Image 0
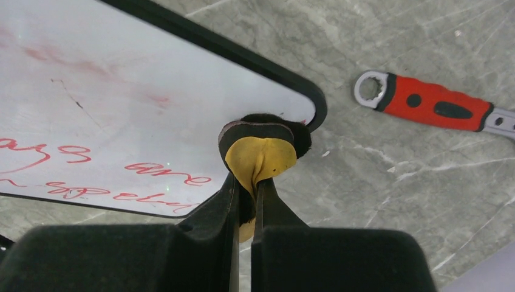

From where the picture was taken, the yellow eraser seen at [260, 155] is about 0.114 m away.
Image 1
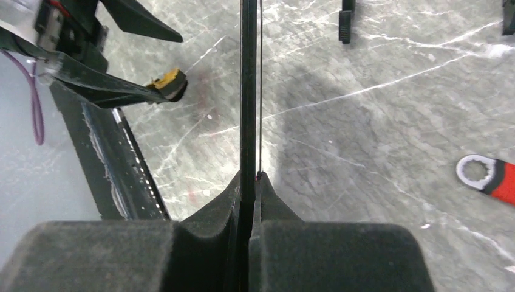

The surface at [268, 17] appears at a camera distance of 0.353 m.
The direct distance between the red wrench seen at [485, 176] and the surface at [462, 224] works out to 0.051 m.
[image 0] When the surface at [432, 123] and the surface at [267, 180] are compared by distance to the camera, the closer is the surface at [267, 180].
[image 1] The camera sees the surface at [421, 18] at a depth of 0.282 m.
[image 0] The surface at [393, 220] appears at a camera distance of 0.292 m.
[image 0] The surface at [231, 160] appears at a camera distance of 0.110 m.
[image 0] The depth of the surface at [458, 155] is 0.270 m.
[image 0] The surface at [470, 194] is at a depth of 0.289 m.
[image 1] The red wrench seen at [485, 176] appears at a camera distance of 0.244 m.
